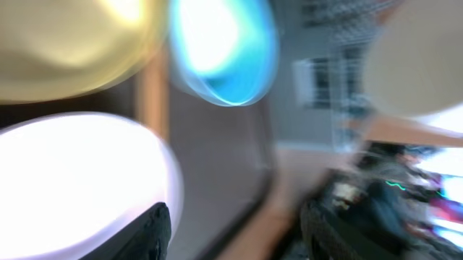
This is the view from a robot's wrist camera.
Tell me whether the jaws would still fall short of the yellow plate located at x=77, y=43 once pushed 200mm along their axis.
No.

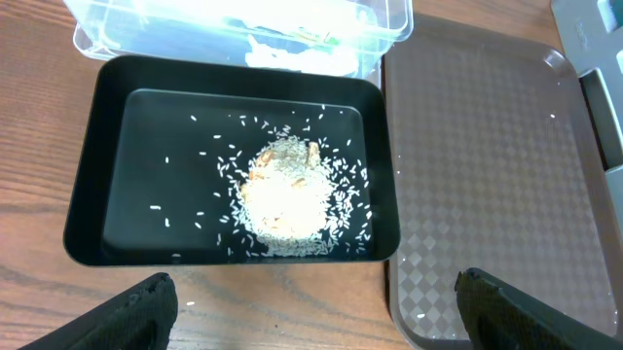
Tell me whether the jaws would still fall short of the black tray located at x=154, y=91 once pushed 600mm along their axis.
No.

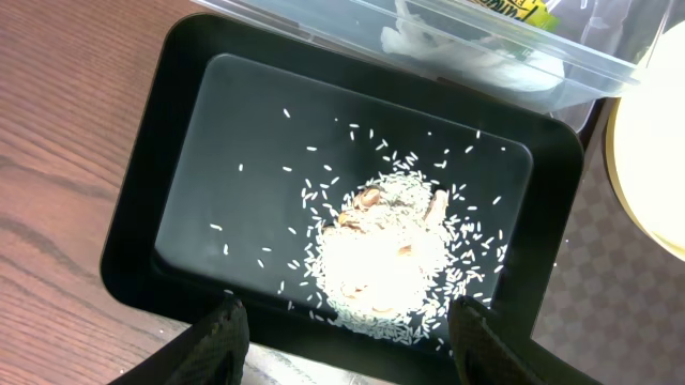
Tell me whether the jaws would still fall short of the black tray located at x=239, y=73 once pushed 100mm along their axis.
Yes.

